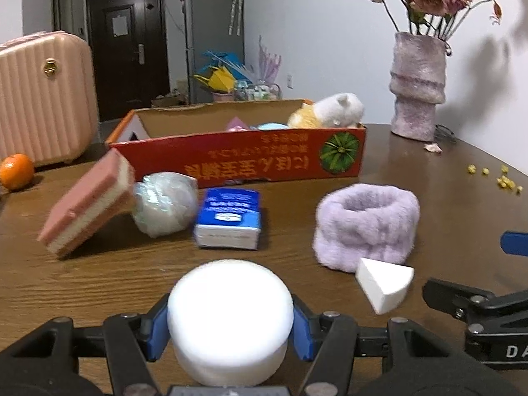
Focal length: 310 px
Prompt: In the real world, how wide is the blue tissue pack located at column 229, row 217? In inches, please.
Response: From the image, the width of the blue tissue pack located at column 229, row 217 is estimated at 2.2 in.

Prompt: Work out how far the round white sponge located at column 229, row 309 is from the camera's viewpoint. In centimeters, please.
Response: In camera coordinates, the round white sponge located at column 229, row 309 has a depth of 12.3 cm.

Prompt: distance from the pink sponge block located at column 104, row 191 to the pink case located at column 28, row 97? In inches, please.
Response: The pink case located at column 28, row 97 lies at a distance from the pink sponge block located at column 104, row 191 of about 13.6 in.

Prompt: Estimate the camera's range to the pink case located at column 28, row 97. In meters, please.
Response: The range from the camera to the pink case located at column 28, row 97 is 0.411 m.

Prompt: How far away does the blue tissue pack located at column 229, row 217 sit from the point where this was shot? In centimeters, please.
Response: The depth of the blue tissue pack located at column 229, row 217 is 26.8 cm.

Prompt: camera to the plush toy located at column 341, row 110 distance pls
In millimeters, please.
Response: Relative to the camera, the plush toy located at column 341, row 110 sits at a depth of 370 mm.

